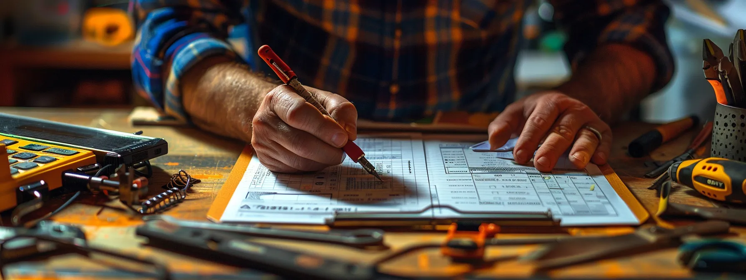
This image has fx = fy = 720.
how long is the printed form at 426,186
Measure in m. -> 0.34 m.
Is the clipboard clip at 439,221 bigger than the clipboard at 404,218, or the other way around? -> The clipboard.
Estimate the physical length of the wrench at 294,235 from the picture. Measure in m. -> 0.18 m.
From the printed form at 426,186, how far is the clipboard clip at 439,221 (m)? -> 0.08 m.
